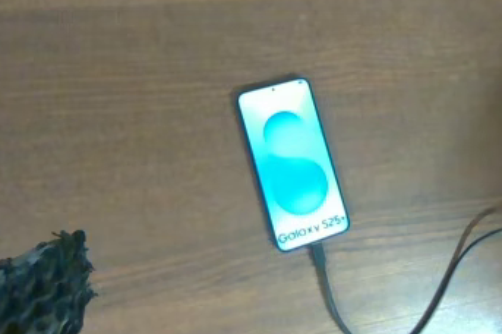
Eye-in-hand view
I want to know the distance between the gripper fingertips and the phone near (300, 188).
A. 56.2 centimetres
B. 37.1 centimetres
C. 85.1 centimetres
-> B
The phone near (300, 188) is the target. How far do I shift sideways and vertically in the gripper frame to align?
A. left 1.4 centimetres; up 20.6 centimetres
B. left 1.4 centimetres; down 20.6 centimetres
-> B
